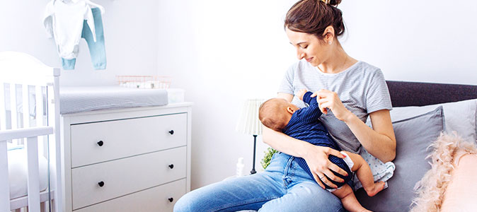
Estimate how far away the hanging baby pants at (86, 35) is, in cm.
204.9
